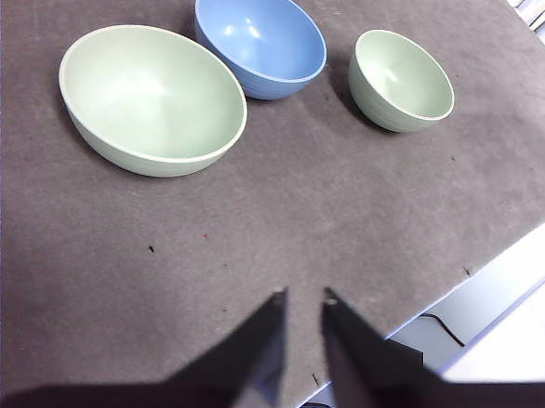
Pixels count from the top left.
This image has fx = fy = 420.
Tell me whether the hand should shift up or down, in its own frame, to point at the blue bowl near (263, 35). Up.
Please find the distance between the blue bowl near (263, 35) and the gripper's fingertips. Roughly 42.2 cm.
